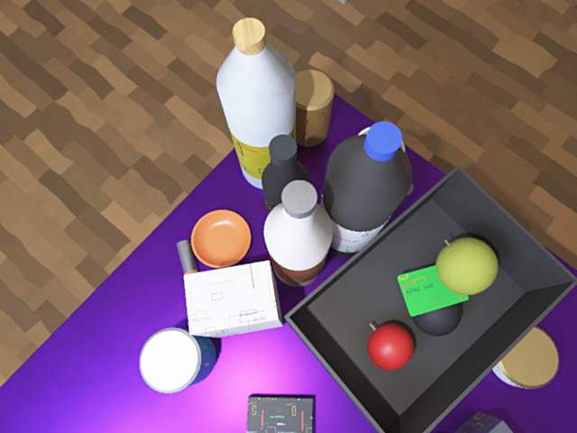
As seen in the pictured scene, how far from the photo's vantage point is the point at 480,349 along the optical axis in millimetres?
573

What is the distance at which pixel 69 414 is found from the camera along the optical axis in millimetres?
603

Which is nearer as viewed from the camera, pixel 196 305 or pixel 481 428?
pixel 196 305

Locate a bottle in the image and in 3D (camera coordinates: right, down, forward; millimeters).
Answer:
[256,96], at (-33, -125, 454)

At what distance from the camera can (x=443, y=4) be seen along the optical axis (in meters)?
1.566

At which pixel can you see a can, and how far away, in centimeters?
(176, 360), 51.6 centimeters

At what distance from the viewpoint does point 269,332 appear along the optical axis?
0.630 m

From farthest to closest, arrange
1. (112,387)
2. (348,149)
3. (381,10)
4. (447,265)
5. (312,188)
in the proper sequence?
(381,10) > (112,387) > (447,265) > (348,149) > (312,188)

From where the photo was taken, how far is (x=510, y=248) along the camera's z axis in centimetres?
59.3

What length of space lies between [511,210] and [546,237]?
0.417ft

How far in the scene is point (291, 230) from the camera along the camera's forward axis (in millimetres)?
423

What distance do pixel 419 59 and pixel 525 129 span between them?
421 millimetres

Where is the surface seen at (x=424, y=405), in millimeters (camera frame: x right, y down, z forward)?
(173, 241, 553)

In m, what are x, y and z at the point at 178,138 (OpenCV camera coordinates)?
(-0.361, -0.257, 1.431)

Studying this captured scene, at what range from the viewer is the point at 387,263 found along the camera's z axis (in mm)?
652

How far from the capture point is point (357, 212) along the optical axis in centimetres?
44.2

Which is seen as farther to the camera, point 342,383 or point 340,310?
point 340,310

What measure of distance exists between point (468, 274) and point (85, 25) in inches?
63.10

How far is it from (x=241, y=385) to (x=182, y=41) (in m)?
1.303
